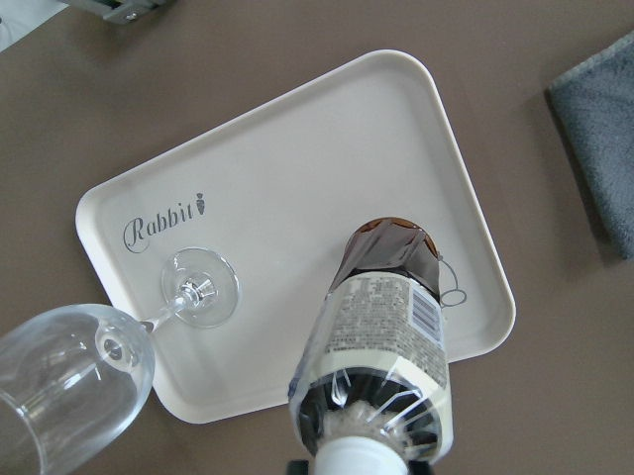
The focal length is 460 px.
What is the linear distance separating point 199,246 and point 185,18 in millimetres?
171

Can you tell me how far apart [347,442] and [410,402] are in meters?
0.03

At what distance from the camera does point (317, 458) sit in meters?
0.15

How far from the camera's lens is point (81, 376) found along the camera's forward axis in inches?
8.40

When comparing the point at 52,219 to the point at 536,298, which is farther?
the point at 52,219

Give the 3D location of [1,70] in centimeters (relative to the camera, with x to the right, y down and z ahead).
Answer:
(-26.3, -13.7, 37.8)

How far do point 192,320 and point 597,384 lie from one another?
12.30 inches

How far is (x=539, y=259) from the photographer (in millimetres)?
312

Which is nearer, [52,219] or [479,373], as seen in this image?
[479,373]

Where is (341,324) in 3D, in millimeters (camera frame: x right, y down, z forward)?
(9, 35, 182)

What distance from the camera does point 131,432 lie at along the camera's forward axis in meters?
0.44

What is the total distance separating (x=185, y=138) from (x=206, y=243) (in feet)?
0.28

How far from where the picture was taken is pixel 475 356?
0.34m

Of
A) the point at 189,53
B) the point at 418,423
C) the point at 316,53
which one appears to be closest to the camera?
the point at 418,423

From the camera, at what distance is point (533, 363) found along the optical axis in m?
0.33

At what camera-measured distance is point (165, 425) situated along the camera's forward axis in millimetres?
427

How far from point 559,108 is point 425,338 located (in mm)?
191

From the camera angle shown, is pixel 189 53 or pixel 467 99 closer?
pixel 467 99

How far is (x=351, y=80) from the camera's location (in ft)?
1.02

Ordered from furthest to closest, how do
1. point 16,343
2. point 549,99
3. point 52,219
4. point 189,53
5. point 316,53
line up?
point 52,219, point 189,53, point 316,53, point 549,99, point 16,343

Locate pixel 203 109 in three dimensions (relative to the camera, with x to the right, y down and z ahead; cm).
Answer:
(-8.6, -9.5, 34.4)

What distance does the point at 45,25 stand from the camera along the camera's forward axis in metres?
0.36

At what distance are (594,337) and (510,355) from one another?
0.06 metres
